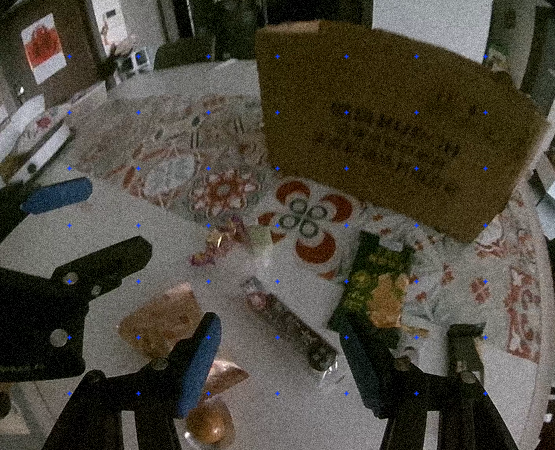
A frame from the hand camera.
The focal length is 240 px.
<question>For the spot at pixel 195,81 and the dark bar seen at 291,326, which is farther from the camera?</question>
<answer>the spot at pixel 195,81</answer>
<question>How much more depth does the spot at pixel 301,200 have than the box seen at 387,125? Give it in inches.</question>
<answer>approximately 3.0 inches</answer>
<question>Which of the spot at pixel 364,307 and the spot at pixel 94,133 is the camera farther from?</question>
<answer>the spot at pixel 94,133</answer>
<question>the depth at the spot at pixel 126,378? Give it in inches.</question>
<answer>approximately 2.3 inches</answer>
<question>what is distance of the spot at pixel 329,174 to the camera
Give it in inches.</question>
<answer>approximately 9.0 inches</answer>
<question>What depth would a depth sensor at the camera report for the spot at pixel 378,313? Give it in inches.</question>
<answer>approximately 5.9 inches</answer>
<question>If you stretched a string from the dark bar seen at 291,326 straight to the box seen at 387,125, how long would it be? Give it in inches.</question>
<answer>approximately 6.2 inches</answer>
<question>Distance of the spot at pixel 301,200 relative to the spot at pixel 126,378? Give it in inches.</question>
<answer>approximately 8.0 inches</answer>
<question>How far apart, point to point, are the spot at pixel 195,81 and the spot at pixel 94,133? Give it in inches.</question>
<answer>approximately 11.6 inches</answer>
